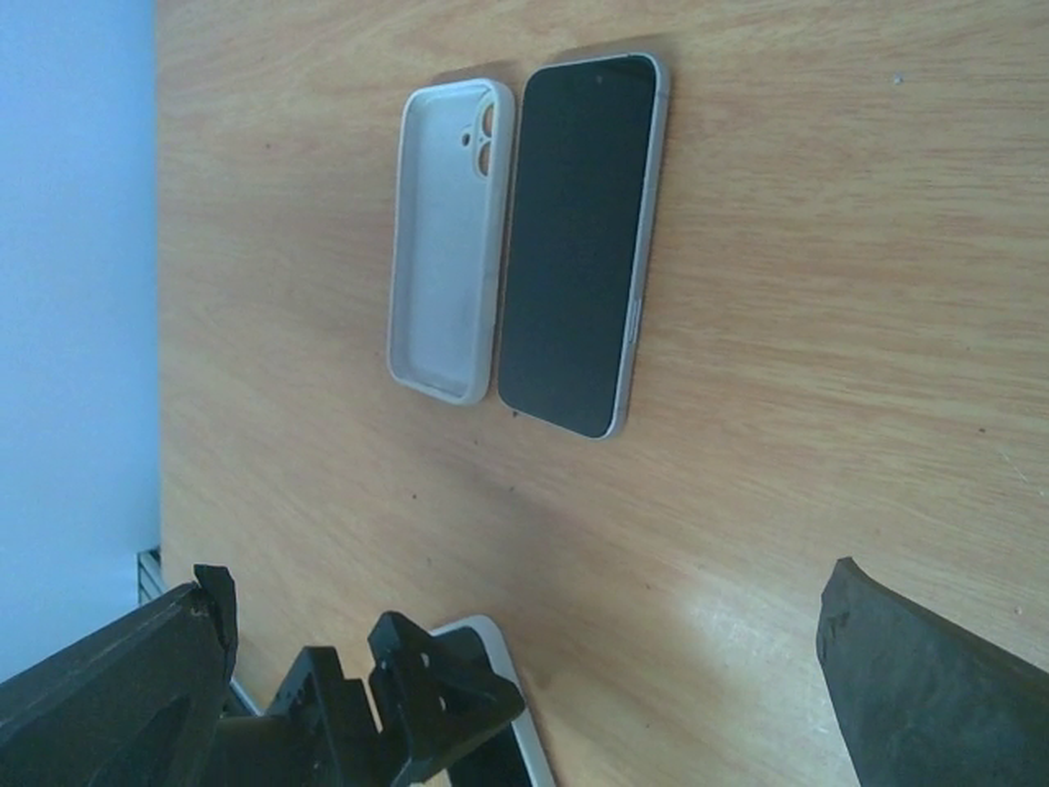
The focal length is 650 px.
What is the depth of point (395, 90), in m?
0.353
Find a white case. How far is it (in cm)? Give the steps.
Pixel: (449, 205)
Edge pixels: (431, 396), (461, 83)
Size in the image = sqrt((461 - 431)**2 + (396 - 83)**2) = 314 px
Real size ~ 15.3 cm
Distance from the camera = focal length * real size / size in the image = 650 * 15.3 / 314 = 31.7 cm
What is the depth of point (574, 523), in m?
0.284
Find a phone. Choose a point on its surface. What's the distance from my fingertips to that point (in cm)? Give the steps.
Where the fingertips would meet: at (524, 617), depth ~ 9.5 cm
Phone: at (592, 113), depth ~ 24.8 cm
Forward = object depth - fingertip depth = 24.8 - 9.5 = 15.3 cm
Right of the fingertips ~ 2.8 cm
Down from the fingertips ~ -14.0 cm
Straight-line distance = sqrt(forward**2 + right**2 + down**2) = sqrt(15.3**2 + 2.8**2 + (-14.0)**2) = 20.9 cm
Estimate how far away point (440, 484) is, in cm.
35.1
